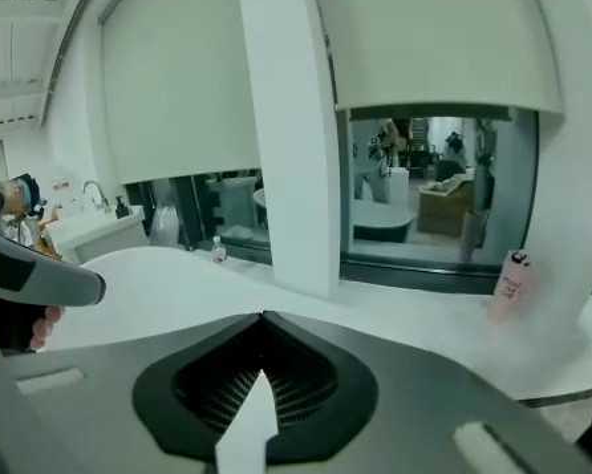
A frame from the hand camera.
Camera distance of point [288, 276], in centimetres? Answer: 71.3 centimetres
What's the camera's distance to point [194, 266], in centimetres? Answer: 79.7 centimetres
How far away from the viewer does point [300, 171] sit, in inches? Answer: 21.5 inches
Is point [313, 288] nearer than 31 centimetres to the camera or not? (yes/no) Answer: No
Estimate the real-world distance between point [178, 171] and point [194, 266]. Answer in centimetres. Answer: 52.3 centimetres
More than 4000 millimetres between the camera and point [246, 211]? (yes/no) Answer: No
